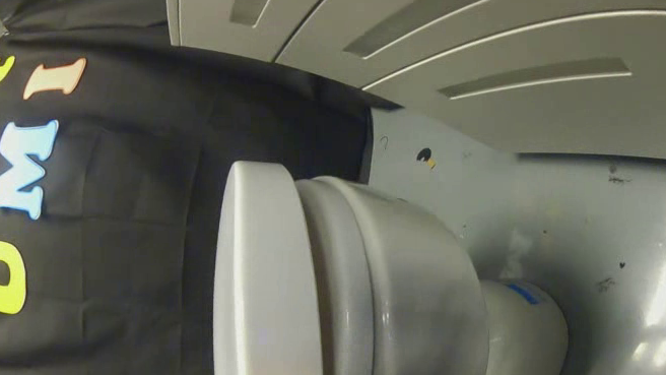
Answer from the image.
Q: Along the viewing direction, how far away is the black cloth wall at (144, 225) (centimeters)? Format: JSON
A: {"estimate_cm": 83.8}
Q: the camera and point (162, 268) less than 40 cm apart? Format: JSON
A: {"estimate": false}
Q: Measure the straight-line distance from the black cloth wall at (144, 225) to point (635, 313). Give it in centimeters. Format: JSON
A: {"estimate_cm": 107.0}
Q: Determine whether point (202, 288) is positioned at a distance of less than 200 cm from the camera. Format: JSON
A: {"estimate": true}
